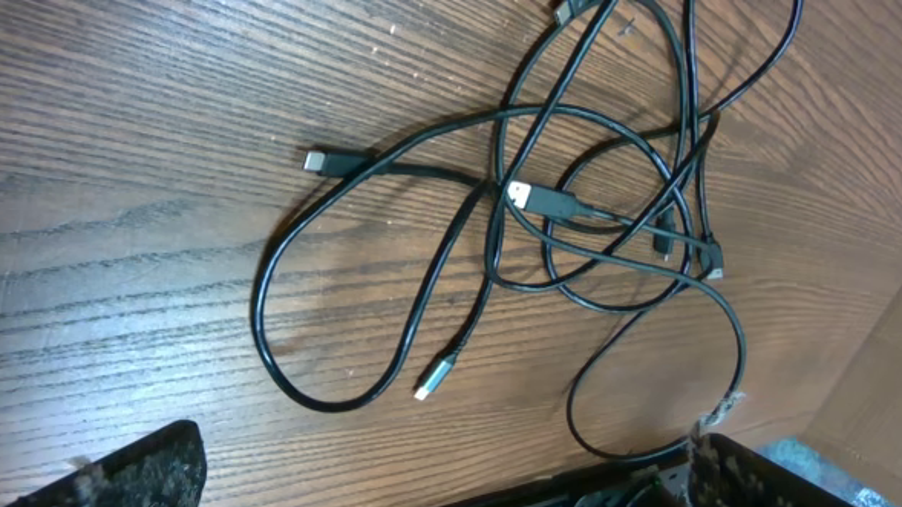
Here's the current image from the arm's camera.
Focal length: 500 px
From the viewpoint of this photo, the knot at (x=578, y=215) is 28.8 cm away.
Relative to the jaws, the side-to-side position of the knot at (x=578, y=215) is 7.2 cm to the right.
